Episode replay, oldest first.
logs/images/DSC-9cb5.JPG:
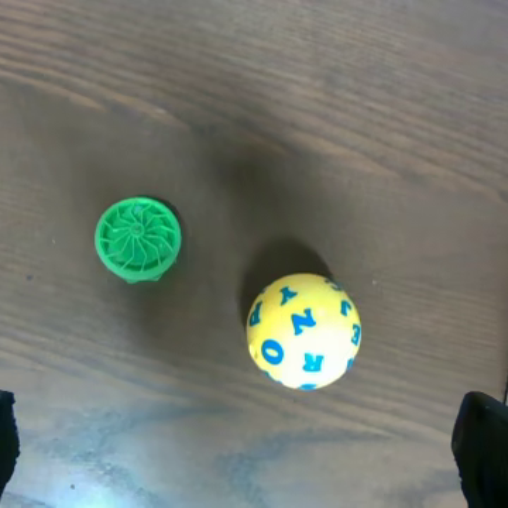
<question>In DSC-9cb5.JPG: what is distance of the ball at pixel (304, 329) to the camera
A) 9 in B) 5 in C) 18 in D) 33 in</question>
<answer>A)</answer>
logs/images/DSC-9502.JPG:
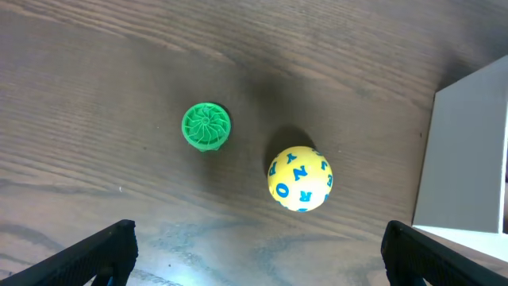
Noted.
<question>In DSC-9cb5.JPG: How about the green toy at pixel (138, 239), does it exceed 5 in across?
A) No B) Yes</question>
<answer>A)</answer>
